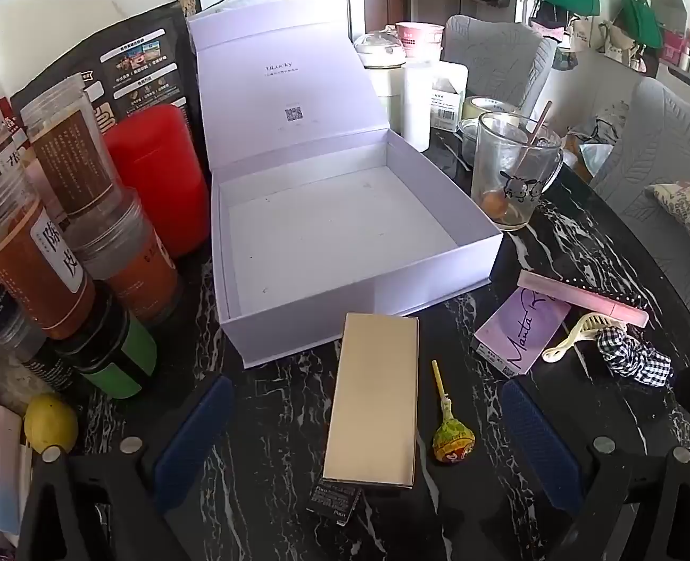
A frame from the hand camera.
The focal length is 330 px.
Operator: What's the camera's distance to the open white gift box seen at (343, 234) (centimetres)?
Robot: 32.8 cm
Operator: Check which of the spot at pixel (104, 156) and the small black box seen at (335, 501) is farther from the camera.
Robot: the spot at pixel (104, 156)
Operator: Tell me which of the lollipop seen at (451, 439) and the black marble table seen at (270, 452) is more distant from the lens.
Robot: the black marble table
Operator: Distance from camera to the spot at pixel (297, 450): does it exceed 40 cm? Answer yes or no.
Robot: no
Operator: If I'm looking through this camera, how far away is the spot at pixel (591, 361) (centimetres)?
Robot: 21.2 cm
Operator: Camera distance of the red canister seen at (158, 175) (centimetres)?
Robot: 25.6 cm
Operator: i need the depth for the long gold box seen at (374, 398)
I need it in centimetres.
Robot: 16.3 cm
